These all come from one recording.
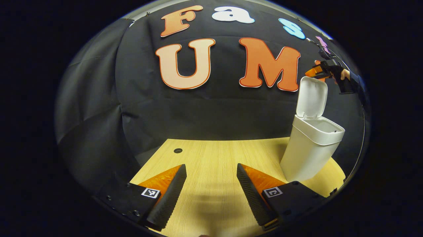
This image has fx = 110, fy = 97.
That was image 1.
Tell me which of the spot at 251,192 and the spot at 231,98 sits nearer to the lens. spot at 251,192
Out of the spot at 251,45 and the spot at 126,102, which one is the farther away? spot at 126,102
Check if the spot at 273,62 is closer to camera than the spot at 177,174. No.
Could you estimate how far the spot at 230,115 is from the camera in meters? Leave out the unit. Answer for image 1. 0.547
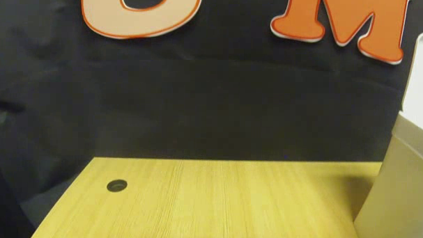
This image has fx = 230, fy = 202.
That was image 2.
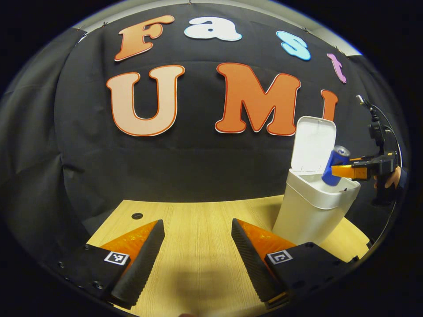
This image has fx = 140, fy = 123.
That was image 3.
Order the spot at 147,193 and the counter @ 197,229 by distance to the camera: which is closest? counter @ 197,229
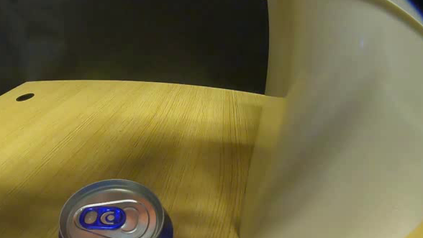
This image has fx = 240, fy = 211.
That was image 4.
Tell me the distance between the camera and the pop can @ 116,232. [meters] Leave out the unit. 0.092
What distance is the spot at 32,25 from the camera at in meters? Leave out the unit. 0.439
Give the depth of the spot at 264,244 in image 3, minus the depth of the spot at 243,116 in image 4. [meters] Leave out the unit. -0.339
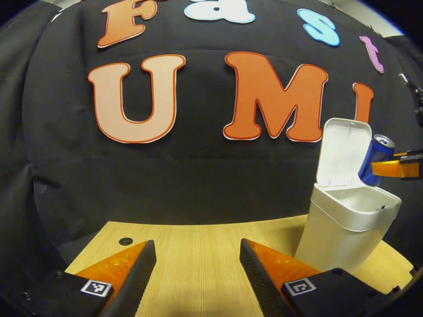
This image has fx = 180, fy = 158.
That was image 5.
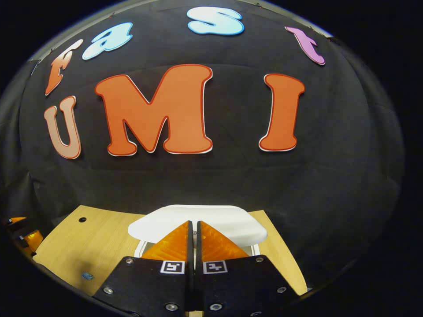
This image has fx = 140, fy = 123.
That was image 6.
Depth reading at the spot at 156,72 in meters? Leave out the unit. 0.284
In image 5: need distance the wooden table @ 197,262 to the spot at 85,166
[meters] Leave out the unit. 0.517
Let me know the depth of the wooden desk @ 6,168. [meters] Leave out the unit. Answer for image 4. 0.222
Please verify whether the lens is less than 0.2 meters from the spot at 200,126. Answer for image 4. No.
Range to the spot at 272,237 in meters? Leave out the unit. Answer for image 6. 0.436
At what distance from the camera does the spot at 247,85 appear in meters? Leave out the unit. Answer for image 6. 0.327
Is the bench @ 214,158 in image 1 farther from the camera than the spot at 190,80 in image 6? Yes.
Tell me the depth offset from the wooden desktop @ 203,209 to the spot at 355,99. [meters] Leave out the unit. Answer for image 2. 0.077
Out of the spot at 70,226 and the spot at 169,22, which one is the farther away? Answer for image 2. spot at 169,22
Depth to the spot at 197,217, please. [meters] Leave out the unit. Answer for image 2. 0.384
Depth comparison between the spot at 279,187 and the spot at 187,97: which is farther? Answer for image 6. spot at 279,187
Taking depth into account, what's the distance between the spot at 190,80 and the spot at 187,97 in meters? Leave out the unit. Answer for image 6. 0.055
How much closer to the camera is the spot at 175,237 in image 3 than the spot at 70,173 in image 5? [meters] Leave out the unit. 0.062
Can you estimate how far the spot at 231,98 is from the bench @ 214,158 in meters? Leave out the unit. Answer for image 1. 0.349
